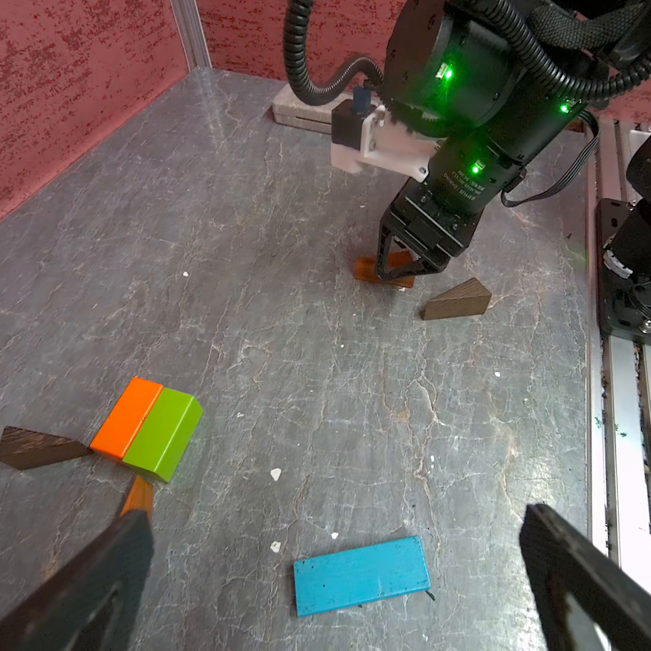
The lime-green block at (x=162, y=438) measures 38 mm across.
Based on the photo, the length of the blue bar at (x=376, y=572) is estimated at 89 mm.
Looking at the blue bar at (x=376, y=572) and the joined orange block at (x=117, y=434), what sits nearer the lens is the blue bar.
